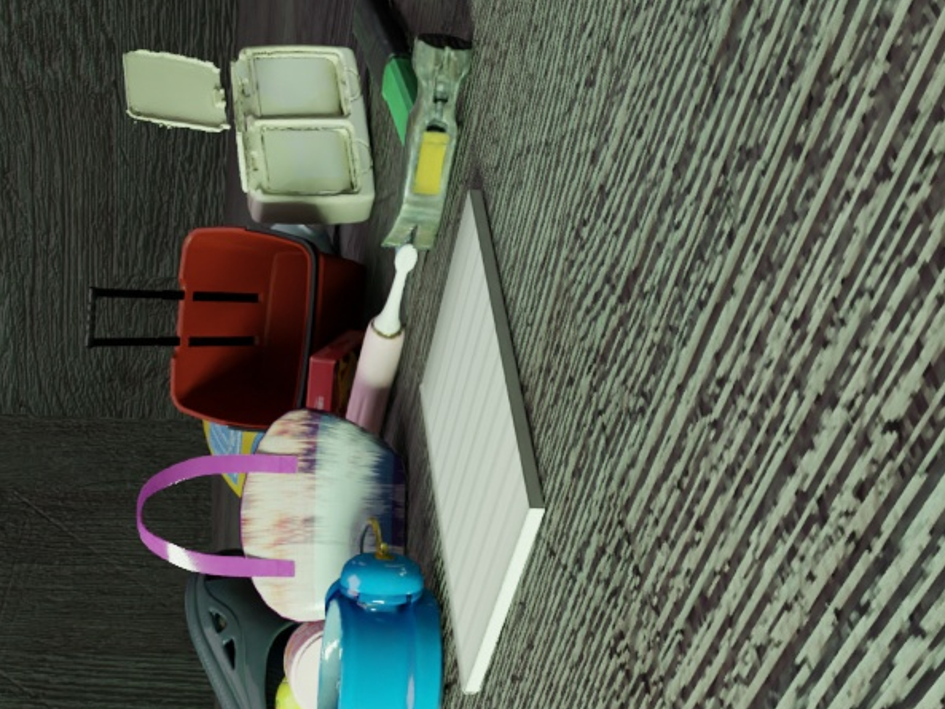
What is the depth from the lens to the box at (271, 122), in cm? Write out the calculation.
Edge pixels: (125, 109), (366, 109)
Physical size across the line of sight ≈ 17.7 cm
Apparent size = 366 − 125 = 241 px
Focal length ≈ 1460 px
Distance = focal length × physical size / apparent size = 1460 × 17.7 / 241 = 107.2 cm
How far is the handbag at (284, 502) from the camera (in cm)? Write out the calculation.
Edge pixels: (150, 477), (343, 570)
Physical size across the line of sight ≈ 13.9 cm
Apparent size = √((343 − 150)² + (570 − 477)²) = 214 px
Distance = focal length × physical size / apparent size = 1460 × 13.9 / 214 = 94.8 cm
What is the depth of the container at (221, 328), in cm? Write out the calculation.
Edge pixels: (89, 326), (357, 326)
Physical size across the line of sight ≈ 19.6 cm
Apparent size = 357 − 89 = 268 px
Distance = focal length × physical size / apparent size = 1460 × 19.6 / 268 = 106.8 cm
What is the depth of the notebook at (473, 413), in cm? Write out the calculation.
Edge pixels: (476, 192), (467, 694)
Physical size across the line of sight ≈ 24.9 cm
Apparent size = √((476 − 467)² + (694 − 192)²) = 502 px
Distance = focal length × physical size / apparent size = 1460 × 24.9 / 502 = 72.4 cm
